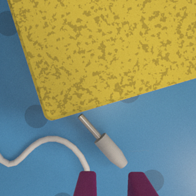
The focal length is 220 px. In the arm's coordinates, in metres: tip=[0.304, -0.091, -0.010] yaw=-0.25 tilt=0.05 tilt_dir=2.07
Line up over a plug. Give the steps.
Plug: at (105, 144)
Going straight down, the gripper lands at: (108, 162)
Offset right in the image ≈ -0.003 m
Offset up in the image ≈ 0.015 m
Image right, in the arm's axes = (cos(yaw), sin(yaw)) = (cos(-0.25), sin(-0.25)) = (0.969, -0.247)
Image up, in the arm's axes = (-sin(yaw), cos(yaw)) = (0.247, 0.969)
Move = offset right × image right + offset up × image up = -0.003 × (0.969, -0.247) + 0.015 × (0.247, 0.969) = (0.001, 0.015) m
Target = tip + move = (0.304, -0.091) + (0.001, 0.015) = (0.305, -0.076) m
Distance to move = √(0.001² + 0.015²) = 0.015 m
Already lined up (within 0.02 m)? 0.015 < 0.02, so yes
